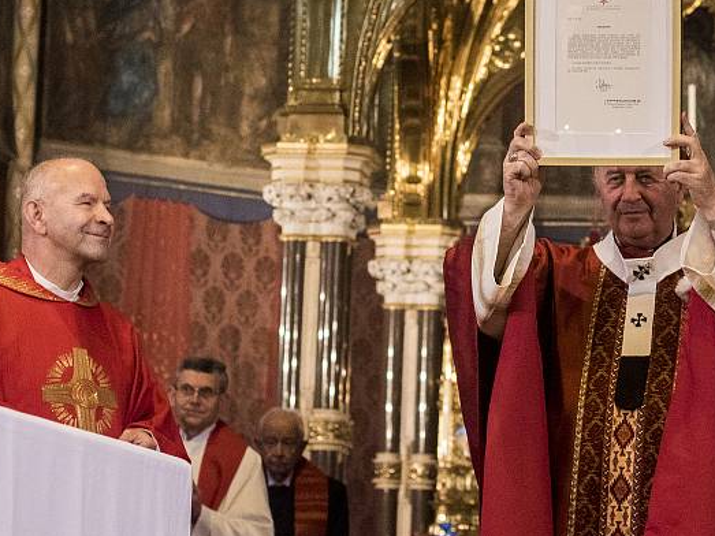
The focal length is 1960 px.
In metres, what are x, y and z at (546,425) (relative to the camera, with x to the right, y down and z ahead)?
(0.52, 0.43, 5.38)

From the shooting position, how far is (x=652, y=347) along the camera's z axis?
18.2 feet

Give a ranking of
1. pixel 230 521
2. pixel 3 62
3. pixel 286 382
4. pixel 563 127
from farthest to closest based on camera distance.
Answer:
pixel 3 62, pixel 286 382, pixel 230 521, pixel 563 127

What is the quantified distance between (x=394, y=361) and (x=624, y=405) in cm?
1012

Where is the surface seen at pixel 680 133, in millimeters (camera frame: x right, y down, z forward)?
(859, -359, 5219)

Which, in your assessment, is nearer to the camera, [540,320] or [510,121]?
[540,320]

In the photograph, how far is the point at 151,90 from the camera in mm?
16139

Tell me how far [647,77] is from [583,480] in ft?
3.70

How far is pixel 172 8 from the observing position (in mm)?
16180

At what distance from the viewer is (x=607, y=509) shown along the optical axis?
17.8 feet

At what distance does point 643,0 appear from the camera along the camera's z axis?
534 centimetres

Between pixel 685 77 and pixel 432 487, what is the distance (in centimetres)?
572

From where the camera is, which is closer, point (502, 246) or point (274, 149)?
point (502, 246)

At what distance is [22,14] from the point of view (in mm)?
14983

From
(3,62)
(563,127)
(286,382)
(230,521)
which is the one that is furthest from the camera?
(3,62)

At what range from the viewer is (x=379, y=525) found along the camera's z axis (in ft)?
50.2

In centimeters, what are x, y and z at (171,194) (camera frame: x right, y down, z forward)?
(-154, -61, 1626)

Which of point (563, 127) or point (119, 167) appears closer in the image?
point (563, 127)

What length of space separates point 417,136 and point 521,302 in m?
10.6

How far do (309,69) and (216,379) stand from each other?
389 cm

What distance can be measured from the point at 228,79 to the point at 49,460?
41.6ft

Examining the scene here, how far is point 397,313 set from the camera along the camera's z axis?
1583 cm

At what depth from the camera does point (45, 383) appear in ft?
18.3
